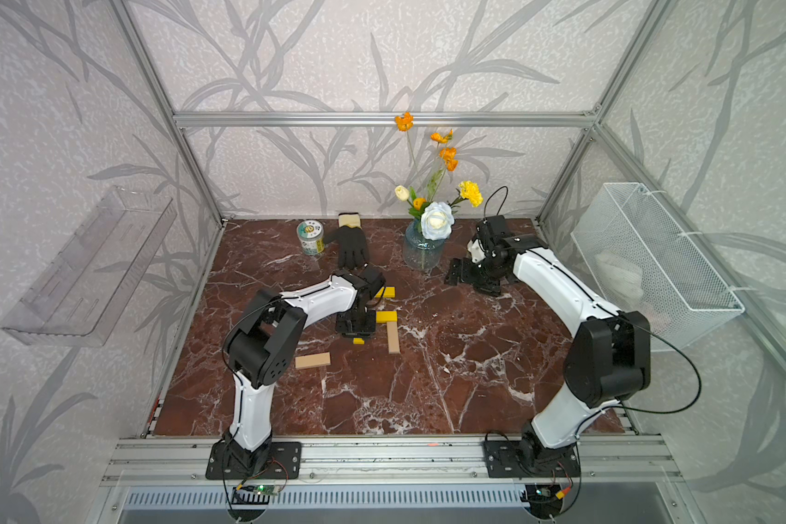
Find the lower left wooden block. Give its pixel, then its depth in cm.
(320, 359), 89.5 cm
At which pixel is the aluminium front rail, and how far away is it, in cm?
(131, 461), 76.7 cm
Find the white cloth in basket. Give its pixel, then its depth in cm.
(622, 279), 77.7 cm
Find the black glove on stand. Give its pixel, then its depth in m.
(351, 241), 1.158 m
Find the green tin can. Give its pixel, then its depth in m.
(310, 232), 1.084 m
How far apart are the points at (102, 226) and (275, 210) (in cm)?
57.8
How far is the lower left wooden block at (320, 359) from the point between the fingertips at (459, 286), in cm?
41.3
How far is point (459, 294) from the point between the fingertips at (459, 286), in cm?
14.8
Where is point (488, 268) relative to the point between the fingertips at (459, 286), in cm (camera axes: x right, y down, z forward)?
2.2, -5.7, -15.6
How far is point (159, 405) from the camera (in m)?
0.850
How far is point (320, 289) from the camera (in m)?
0.625
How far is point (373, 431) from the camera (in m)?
0.792
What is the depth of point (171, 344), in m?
0.982
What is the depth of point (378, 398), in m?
0.843
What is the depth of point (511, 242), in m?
0.646
